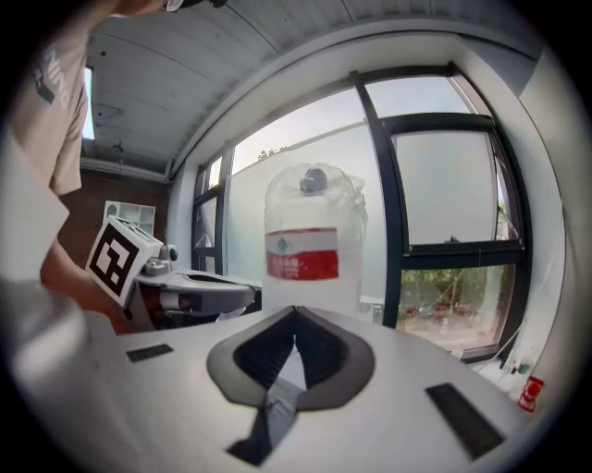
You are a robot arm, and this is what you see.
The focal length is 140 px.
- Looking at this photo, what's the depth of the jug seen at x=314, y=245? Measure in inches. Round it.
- Looks like 10 inches.
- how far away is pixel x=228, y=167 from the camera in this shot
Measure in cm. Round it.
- About 156 centimeters.
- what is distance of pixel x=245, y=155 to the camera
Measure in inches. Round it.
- Maybe 57 inches.
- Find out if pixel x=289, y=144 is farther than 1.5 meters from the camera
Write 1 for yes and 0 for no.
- 0
